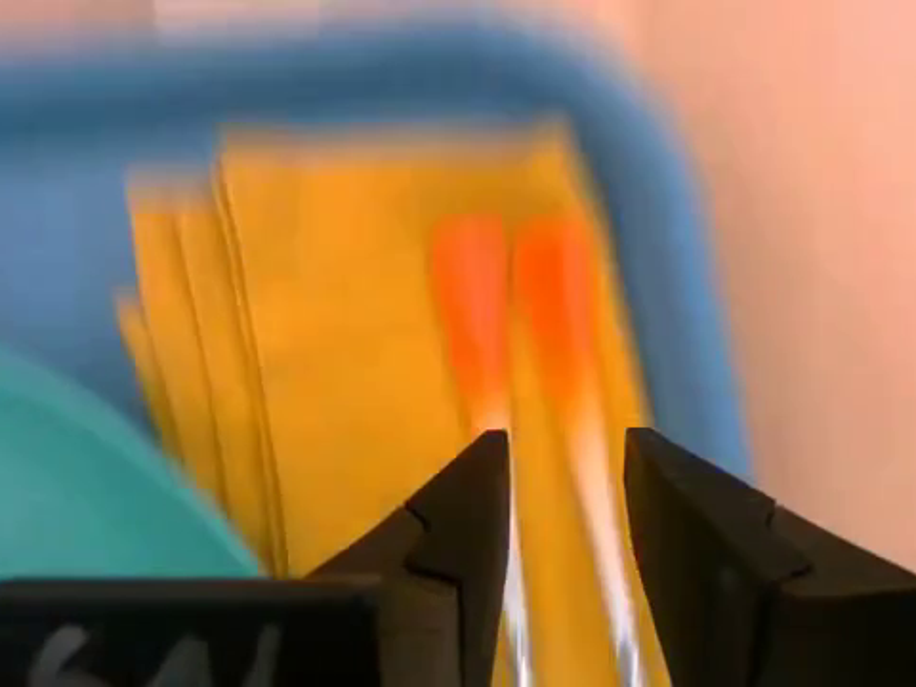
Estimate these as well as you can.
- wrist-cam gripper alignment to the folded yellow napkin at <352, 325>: left 5.1 cm, then up 0.4 cm
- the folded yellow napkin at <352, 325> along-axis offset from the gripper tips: 5.8 cm
